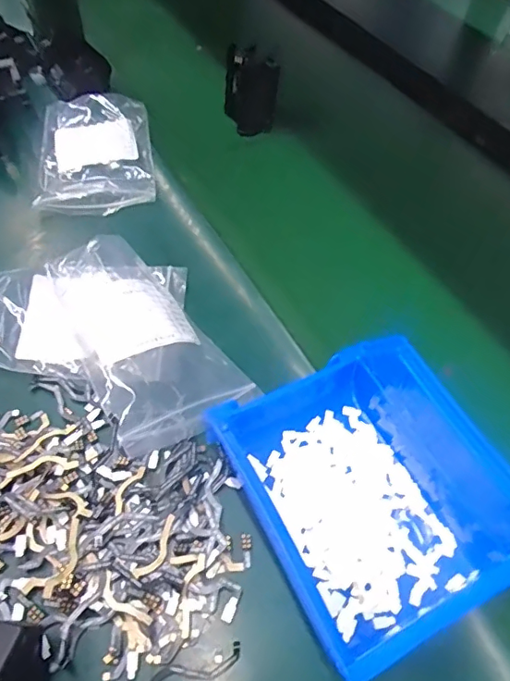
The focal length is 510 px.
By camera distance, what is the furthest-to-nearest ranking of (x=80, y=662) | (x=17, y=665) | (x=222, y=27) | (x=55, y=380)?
(x=222, y=27)
(x=55, y=380)
(x=80, y=662)
(x=17, y=665)

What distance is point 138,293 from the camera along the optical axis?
31.9cm

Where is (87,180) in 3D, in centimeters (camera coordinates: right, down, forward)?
(-14.5, -13.8, 44.7)

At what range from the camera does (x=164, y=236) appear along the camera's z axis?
0.406 metres

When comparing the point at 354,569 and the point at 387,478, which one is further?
the point at 387,478

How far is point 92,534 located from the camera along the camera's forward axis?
266mm

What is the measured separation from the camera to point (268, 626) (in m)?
0.248

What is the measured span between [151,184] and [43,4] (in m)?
0.271

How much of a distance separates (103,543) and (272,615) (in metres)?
0.093

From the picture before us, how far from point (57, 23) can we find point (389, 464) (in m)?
0.557

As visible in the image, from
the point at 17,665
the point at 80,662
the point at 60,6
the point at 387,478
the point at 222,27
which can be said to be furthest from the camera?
the point at 222,27

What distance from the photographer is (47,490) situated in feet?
0.924

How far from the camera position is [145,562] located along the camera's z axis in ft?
0.856

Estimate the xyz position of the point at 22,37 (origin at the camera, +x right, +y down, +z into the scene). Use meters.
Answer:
(-0.252, -0.328, 0.563)

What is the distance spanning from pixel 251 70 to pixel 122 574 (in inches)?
17.49

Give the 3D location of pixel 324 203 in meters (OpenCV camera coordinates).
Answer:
(0.067, -0.131, 0.493)

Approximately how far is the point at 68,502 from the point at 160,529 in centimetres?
5.3

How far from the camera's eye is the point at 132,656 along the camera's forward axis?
24.1cm

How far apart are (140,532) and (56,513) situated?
0.048 m

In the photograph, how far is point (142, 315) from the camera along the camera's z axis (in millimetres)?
317

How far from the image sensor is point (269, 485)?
28.6cm

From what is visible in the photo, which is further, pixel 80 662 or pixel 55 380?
pixel 55 380
